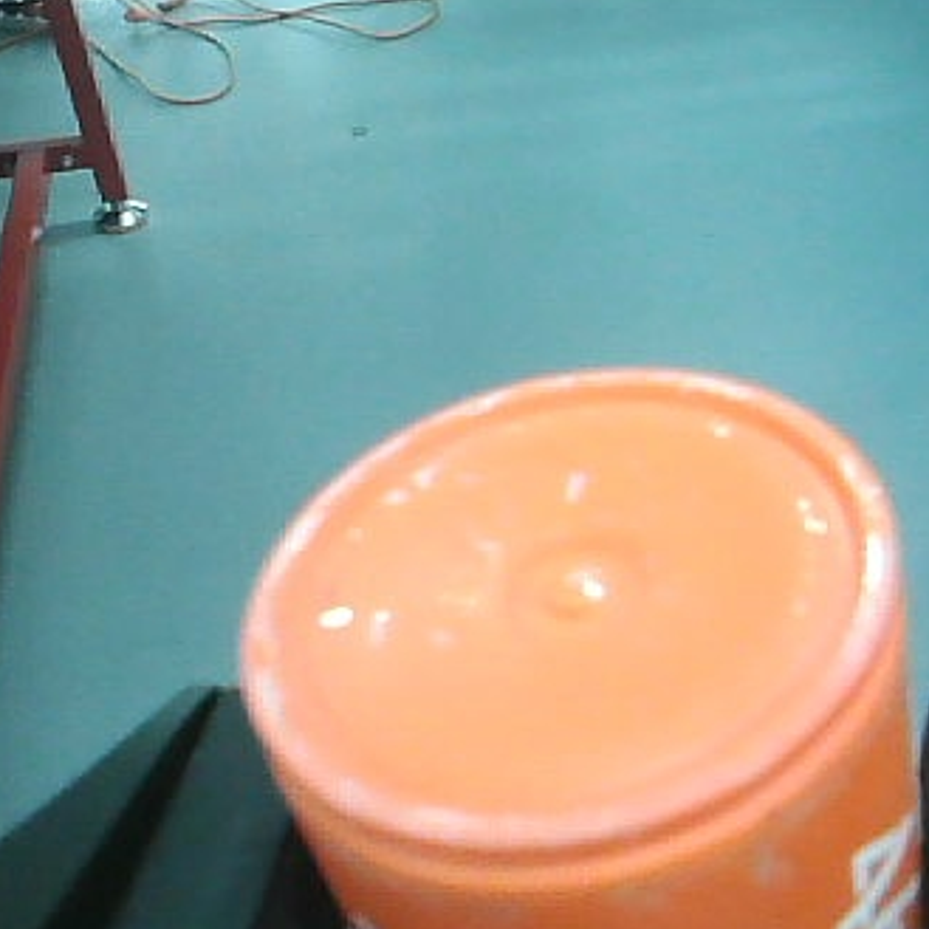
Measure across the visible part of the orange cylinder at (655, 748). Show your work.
Actual span ≈ 4.6 cm
Edge pixels: (271, 770), (914, 734)
Span in the image = √((914 − 271)² + (770 − 734)²) = 644 px
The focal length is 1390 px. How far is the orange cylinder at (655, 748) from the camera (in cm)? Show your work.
Depth = focal length × actual span / span in the image = 1390 × 4.6 / 644 = 9.9 cm
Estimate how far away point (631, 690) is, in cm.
9.8
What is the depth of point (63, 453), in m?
1.715
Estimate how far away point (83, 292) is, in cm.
196.0
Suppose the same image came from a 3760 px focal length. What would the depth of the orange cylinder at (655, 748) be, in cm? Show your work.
Depth = focal length × actual span / span in the image = 3760 × 4.6 / 644 = 26.9 cm
